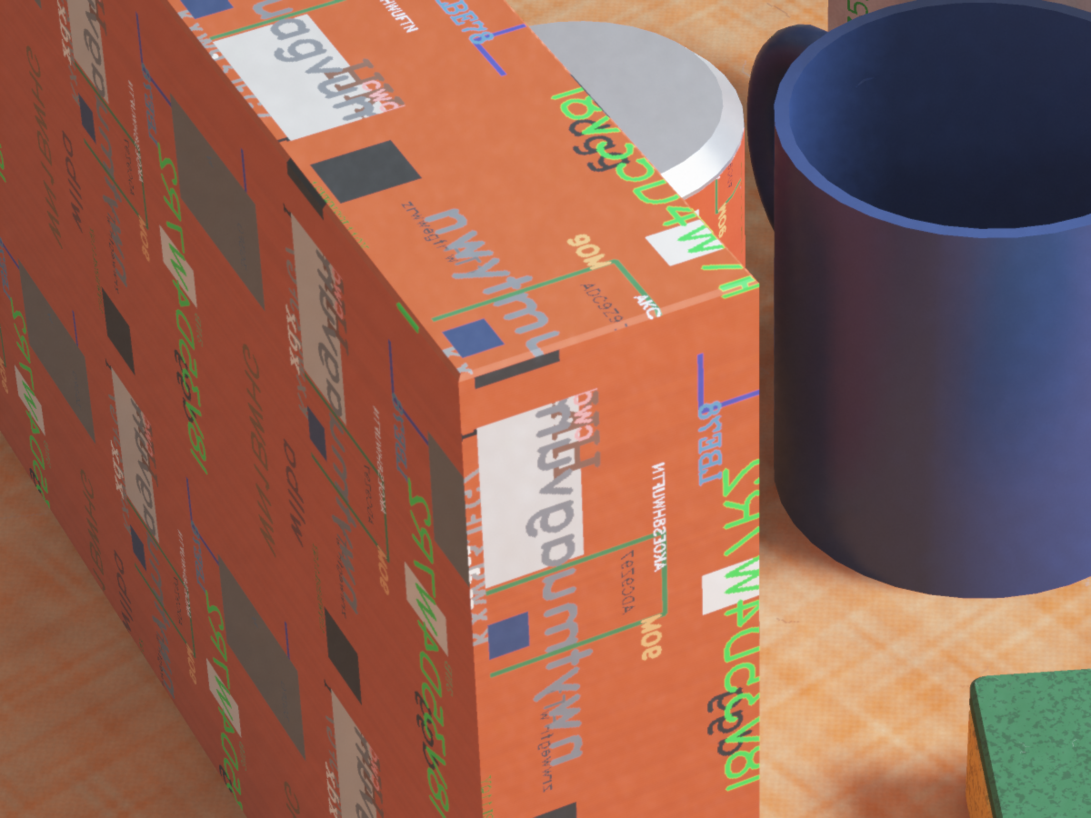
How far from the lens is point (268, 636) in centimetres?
81.3

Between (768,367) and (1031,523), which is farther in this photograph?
(768,367)

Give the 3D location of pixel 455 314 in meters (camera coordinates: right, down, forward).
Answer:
(-0.014, -0.015, 0.677)

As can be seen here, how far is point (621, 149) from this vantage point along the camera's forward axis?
71.0 centimetres

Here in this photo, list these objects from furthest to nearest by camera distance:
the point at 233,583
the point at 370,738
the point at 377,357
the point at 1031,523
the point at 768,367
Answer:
1. the point at 768,367
2. the point at 1031,523
3. the point at 233,583
4. the point at 370,738
5. the point at 377,357

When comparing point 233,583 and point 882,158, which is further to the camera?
point 882,158

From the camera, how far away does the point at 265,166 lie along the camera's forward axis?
0.723 metres

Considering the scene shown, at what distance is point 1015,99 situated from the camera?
0.935 metres

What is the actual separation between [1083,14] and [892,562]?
0.122 meters

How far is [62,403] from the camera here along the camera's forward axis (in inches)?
35.69

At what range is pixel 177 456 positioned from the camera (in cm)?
83.3

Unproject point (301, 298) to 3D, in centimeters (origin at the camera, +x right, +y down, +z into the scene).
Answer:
(-4.1, -1.8, 72.7)

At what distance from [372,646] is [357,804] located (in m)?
0.051

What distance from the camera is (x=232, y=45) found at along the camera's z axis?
737 mm

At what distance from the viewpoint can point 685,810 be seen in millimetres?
745

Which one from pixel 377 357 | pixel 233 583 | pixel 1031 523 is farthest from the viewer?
pixel 1031 523

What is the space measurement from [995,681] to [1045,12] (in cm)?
15.4

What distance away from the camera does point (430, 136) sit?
71.4 centimetres

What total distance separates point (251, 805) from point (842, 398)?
14.8 centimetres

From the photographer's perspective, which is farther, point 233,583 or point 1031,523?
point 1031,523

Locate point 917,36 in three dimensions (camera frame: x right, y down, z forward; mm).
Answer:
(79, -79, 925)

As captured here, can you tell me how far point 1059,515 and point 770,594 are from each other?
0.207 feet

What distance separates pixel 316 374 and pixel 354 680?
6.5 cm
